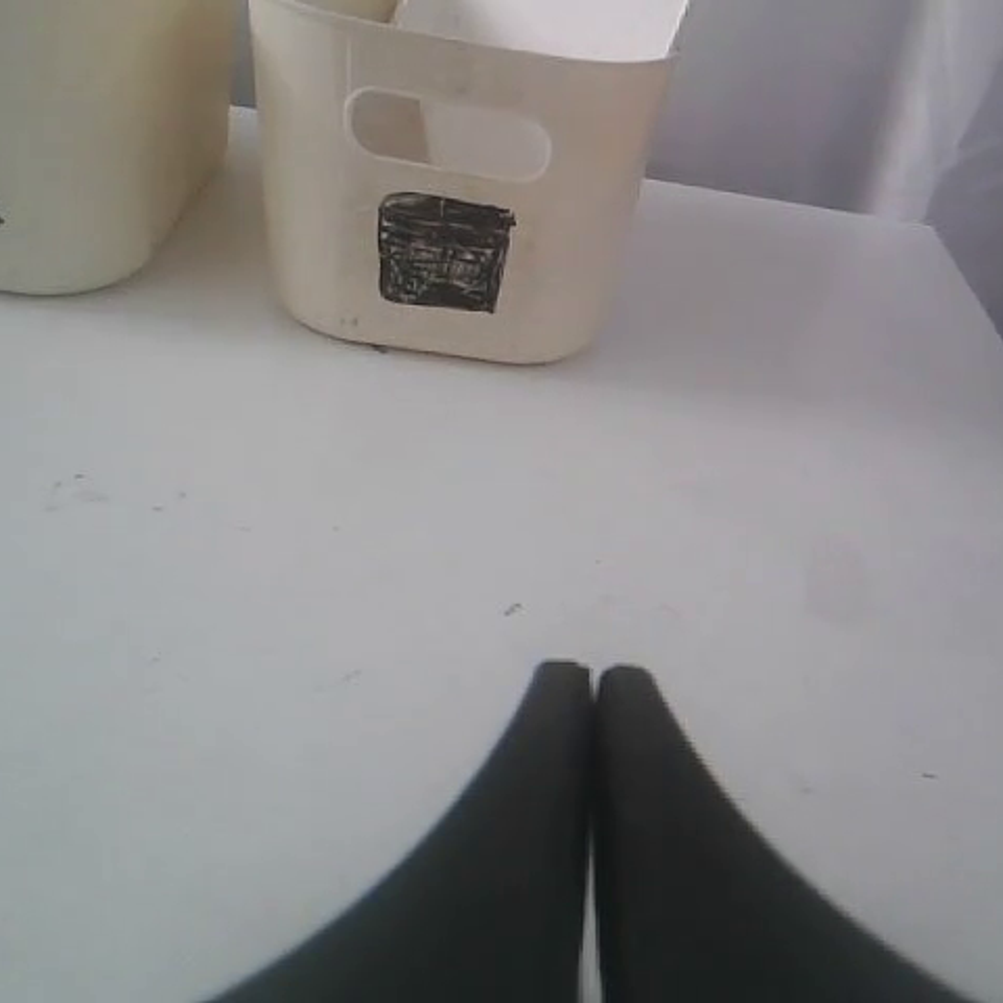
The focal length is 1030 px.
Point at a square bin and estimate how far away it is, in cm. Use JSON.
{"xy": [462, 199], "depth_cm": 41.8}
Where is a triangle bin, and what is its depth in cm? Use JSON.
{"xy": [51, 145], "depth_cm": 41.6}
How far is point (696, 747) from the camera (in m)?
0.322
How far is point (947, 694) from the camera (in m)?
0.375
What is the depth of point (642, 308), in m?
0.566
